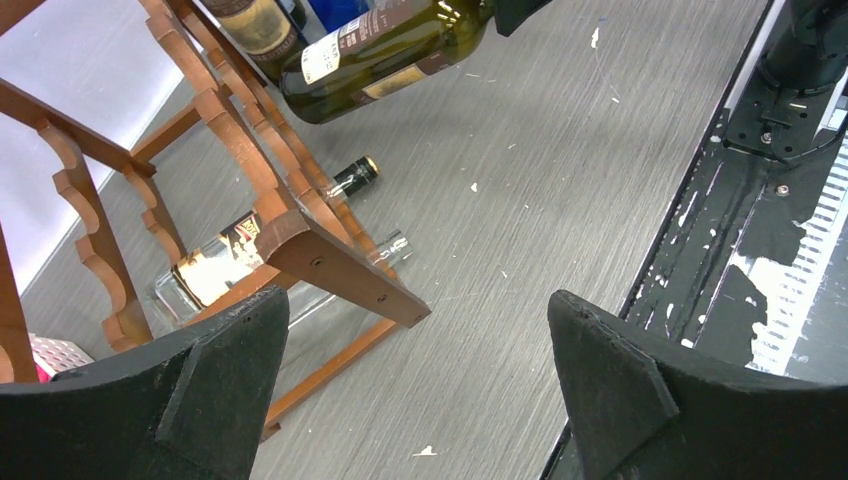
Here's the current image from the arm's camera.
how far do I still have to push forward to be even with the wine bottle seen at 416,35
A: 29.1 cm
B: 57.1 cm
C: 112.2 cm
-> A
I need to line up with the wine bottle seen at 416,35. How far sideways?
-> Left: 0.4 cm.
